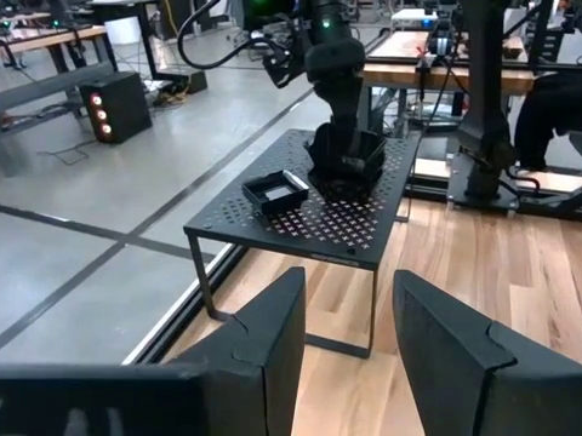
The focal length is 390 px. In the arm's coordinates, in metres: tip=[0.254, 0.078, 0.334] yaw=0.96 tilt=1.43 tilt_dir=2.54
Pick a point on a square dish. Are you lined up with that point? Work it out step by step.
Square dish: pixel (275, 191)
Where the gripper would land if lowered straight down: below the image
Error right in the image ≈ -0.070 m
Error up in the image ≈ 0.353 m
Image right, in the arm's axes = (cos(yaw), sin(yaw)) = (cos(0.96), sin(0.96)) = (0.574, 0.819)
Image up, in the arm's axes = (-sin(yaw), cos(yaw)) = (-0.819, 0.574)
Move = error right × image right + error up × image up = -0.070 × (0.574, 0.819) + 0.353 × (-0.819, 0.574) = (-0.329, 0.145) m
New position = tip + move = (0.254, 0.078) + (-0.329, 0.145) = (-0.075, 0.223) m
Length of the move = √((-0.329)² + 0.145²) = 0.360 m
Lined up (within 0.02 m)? 0.360 ≥ 0.02, so no
